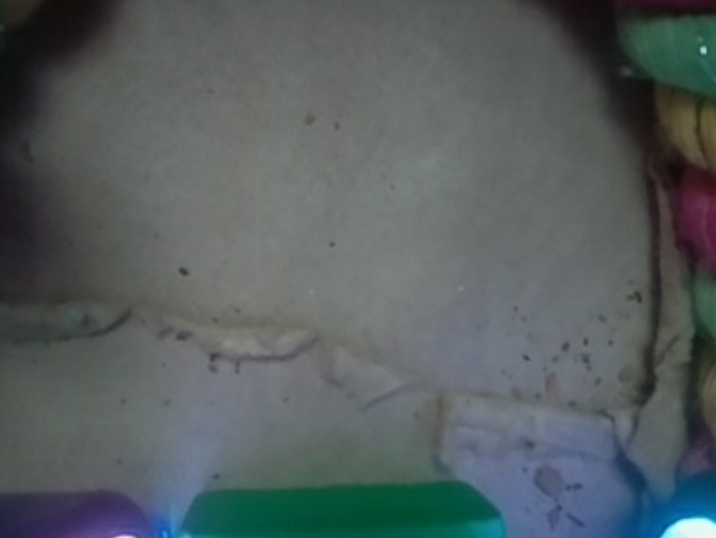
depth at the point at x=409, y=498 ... 0.064 m
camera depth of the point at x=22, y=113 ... 0.071 m
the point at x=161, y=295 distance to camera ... 0.070 m
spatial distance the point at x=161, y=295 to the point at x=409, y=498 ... 0.034 m
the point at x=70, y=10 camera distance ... 0.073 m
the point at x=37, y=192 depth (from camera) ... 0.070 m
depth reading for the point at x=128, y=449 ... 0.067 m
